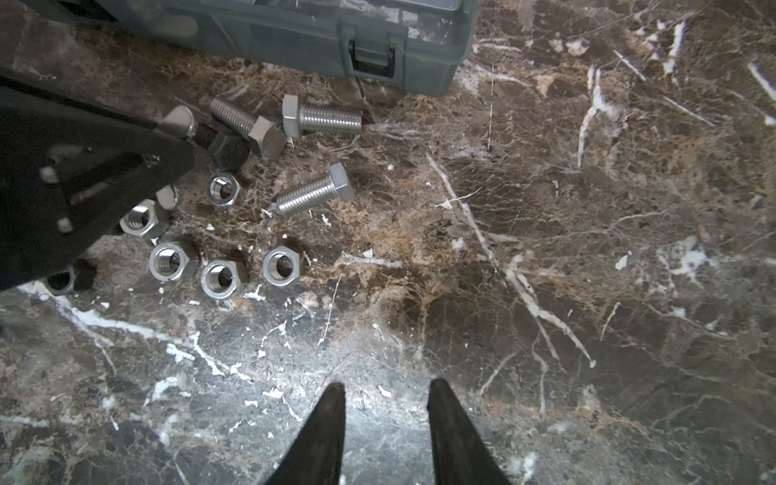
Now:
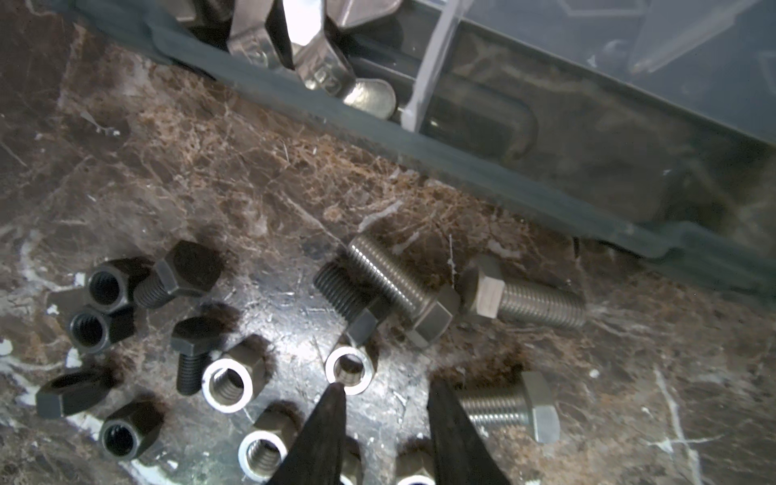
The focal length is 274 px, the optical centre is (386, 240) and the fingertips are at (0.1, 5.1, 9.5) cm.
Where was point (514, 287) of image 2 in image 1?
[310, 109]
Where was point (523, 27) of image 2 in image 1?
out of view
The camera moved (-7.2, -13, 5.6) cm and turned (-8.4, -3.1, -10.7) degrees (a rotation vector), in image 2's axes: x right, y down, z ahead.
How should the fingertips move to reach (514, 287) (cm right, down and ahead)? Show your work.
Match in image 1: (310, 109)
Lens distortion: small, but non-square pixels can throw off triangulation
Depth by eye ≈ 10.9 cm
Right of the camera = (x − centre x) × depth ÷ focal length = (514 − 386) × 10.9 ÷ 274 = 5.1 cm
Down from the camera = (y − centre y) × depth ÷ focal length = (287 − 240) × 10.9 ÷ 274 = 1.9 cm
From the fingertips = (right, down, depth) − fingertips = (5.1, 1.9, 10.9) − (0.1, 5.1, 9.5) = (5.0, -3.2, 1.4) cm
Between the fingers? no
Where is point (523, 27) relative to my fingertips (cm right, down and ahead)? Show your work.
Match in image 1: out of view, so can't triangulate
Depth by eye ≈ 10.7 cm
Right of the camera ≈ 5.4 cm
Down from the camera ≈ -7.8 cm
From the fingertips = (right, down, depth) − fingertips = (5.4, -7.8, 10.7) − (0.1, 5.1, 9.5) = (5.3, -12.9, 1.2) cm
Between the fingers? no
